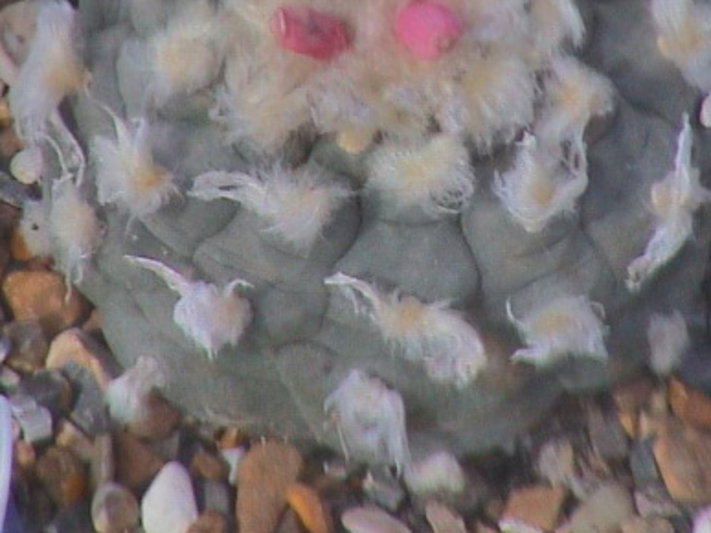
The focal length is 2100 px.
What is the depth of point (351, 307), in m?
0.207
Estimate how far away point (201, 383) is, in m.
0.222
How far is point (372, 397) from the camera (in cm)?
21.1
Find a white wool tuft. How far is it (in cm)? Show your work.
Position in the image: (671, 212)
Edge pixels: (636, 289), (689, 120)
Size in pixels = sqrt((689 - 636)^2 + (289 - 120)^2) = 177 px
Actual size: about 1.7 cm
Depth = focal length * actual size / size in pixels = 2100 * 1.7 / 177 = 20.2 cm
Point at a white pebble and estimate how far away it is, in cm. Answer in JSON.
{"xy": [169, 508], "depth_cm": 22.8}
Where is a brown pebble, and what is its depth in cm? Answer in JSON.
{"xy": [265, 487], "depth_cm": 23.0}
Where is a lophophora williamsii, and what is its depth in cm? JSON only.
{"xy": [397, 107], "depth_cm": 19.9}
